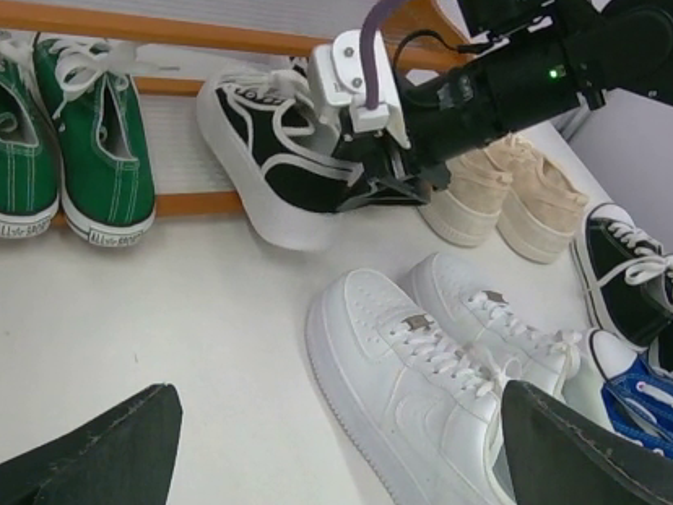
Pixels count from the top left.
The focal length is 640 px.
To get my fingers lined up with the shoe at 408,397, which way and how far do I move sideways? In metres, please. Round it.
The off-center distance of the shoe at 408,397 from the gripper centerline is 0.05 metres right.
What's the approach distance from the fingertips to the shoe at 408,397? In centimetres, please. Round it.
The approach depth from the fingertips to the shoe at 408,397 is about 17 centimetres.
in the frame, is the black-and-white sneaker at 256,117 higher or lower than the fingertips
The black-and-white sneaker at 256,117 is higher in the frame.
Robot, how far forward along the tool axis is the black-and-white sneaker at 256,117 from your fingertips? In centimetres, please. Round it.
The axial distance from the jaws to the black-and-white sneaker at 256,117 is 39 centimetres.
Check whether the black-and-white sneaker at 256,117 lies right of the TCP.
No
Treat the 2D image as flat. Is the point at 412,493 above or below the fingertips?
In the 2D image, the point at 412,493 is below the fingertips.
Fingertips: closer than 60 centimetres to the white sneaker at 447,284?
Yes
